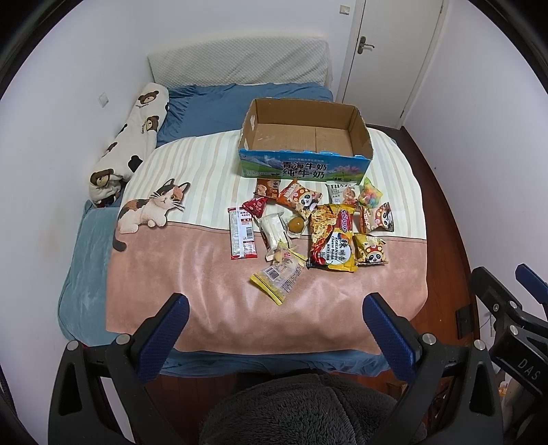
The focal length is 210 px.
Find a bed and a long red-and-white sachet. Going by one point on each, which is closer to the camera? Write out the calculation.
Bed: pixel (144, 308), depth ≈ 36.2 cm
Long red-and-white sachet: pixel (241, 233), depth ≈ 42.2 cm
Depths: 36.2 < 42.2
Closer: bed
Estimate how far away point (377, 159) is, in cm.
50.9
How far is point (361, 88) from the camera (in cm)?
146.4
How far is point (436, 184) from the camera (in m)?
1.503
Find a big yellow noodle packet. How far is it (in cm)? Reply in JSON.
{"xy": [332, 236], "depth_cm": 41.7}
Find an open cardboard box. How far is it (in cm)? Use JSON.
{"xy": [305, 137], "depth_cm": 53.2}
